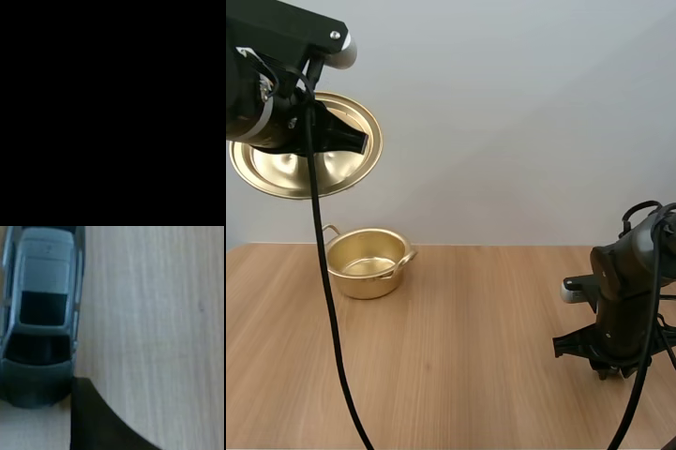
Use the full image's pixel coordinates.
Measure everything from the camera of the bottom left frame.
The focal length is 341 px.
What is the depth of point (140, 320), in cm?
13.5
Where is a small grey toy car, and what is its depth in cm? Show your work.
Position in the image: (42, 299)
Endpoints: (1, 304), (77, 309)
Apparent span = sqrt((77 - 1)^2 + (309 - 304)^2) = 76 px
Real span ≈ 2.4 cm
Depth = focal length * real span / apparent span = 341 * 2.4 / 76 = 10.8 cm
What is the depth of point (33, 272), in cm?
10.5
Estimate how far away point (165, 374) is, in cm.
13.9
